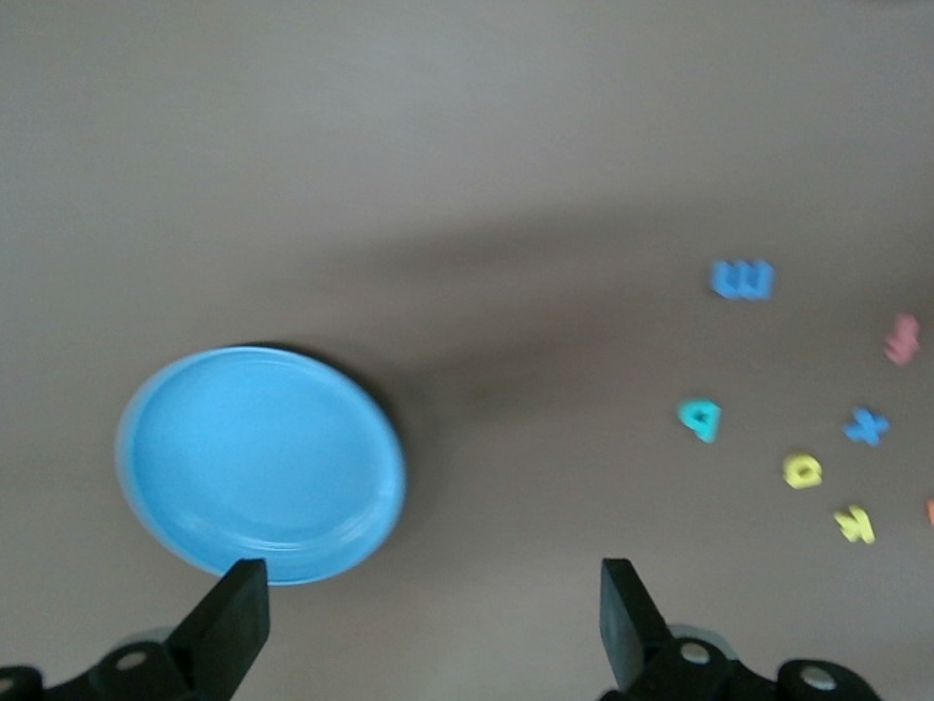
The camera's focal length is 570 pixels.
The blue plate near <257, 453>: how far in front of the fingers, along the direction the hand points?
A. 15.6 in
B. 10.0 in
B
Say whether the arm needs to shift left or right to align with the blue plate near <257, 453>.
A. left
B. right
A
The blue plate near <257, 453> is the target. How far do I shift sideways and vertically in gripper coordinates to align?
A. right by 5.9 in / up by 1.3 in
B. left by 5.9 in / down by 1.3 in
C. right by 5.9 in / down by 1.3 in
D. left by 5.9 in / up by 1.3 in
B
